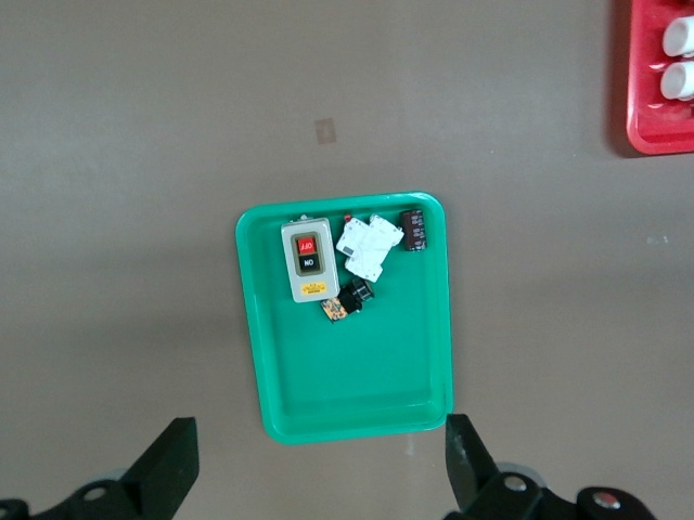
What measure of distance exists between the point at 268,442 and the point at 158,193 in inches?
15.02

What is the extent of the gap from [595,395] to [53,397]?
78.3cm

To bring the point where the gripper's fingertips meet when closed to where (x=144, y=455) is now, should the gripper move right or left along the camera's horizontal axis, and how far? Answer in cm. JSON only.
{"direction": "left", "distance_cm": 5.0}

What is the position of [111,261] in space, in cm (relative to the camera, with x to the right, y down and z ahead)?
(-31.6, -0.4, 55.1)

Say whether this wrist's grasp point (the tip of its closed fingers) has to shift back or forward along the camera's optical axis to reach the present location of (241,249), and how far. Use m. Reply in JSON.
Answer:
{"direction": "forward", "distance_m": 0.364}

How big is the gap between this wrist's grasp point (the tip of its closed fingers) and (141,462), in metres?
0.068

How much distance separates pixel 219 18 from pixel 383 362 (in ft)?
1.594

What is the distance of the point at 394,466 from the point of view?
0.629m

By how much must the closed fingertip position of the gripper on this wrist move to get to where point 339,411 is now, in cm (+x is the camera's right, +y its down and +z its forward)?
(-0.5, 14.9, 44.1)

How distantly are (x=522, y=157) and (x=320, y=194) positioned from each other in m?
0.266

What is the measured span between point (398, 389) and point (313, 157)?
342 mm

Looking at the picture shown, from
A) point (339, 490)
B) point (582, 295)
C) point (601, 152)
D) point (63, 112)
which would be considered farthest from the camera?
point (339, 490)

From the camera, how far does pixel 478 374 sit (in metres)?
0.603

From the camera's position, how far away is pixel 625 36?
51.9cm

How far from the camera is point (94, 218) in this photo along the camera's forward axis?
53.9 centimetres

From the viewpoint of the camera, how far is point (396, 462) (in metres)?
0.627

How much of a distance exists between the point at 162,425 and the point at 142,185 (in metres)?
0.339

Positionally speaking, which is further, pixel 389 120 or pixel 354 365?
pixel 354 365

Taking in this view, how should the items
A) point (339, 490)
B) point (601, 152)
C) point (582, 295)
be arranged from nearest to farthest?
point (601, 152), point (582, 295), point (339, 490)

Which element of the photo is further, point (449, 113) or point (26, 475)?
point (26, 475)

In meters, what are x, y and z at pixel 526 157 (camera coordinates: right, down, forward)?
(0.229, -0.140, 0.544)

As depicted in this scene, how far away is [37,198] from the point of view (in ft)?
1.743

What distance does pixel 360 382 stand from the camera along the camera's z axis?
59.7 cm

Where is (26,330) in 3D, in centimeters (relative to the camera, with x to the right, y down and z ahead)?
(-44.0, 9.0, 56.6)

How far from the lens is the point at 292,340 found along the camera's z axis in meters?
0.580

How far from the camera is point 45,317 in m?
0.563

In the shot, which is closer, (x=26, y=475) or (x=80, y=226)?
(x=80, y=226)
